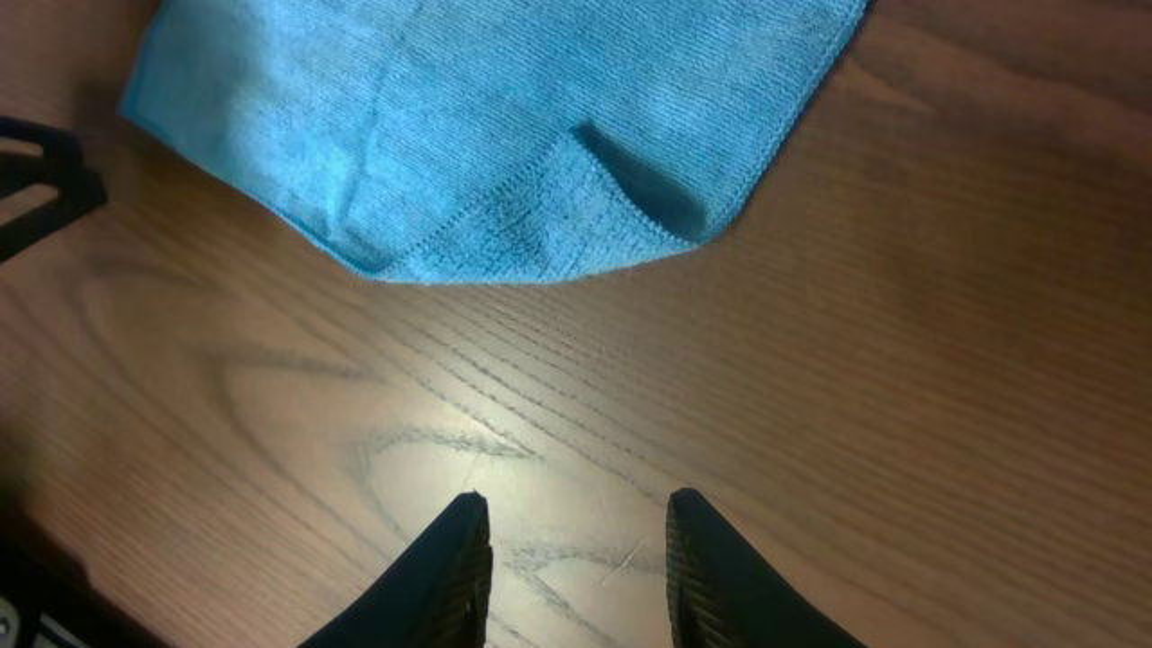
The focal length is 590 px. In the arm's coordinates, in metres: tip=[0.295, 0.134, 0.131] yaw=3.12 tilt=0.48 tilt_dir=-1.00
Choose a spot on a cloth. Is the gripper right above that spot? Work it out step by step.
Cloth: pixel (486, 141)
Going straight down, the gripper lands at: (672, 398)
Error right in the picture: about -0.078 m
Error up in the picture: about 0.104 m
Picture right, in the arm's axes = (cos(yaw), sin(yaw)) = (cos(3.12), sin(3.12)) = (-1.000, 0.022)
Picture up, in the arm's axes = (-sin(yaw), cos(yaw)) = (-0.022, -1.000)
Move = error right * picture right + error up * picture up = -0.078 * (-1.000, 0.022) + 0.104 * (-0.022, -1.000) = (0.076, -0.106) m
Target = tip + move = (0.295, 0.134) + (0.076, -0.106) = (0.371, 0.028) m
Distance to move = sqrt(0.076^2 + (-0.106)^2) = 0.130 m
Lined up (within 0.02 m)? 0.130 >= 0.02, so no
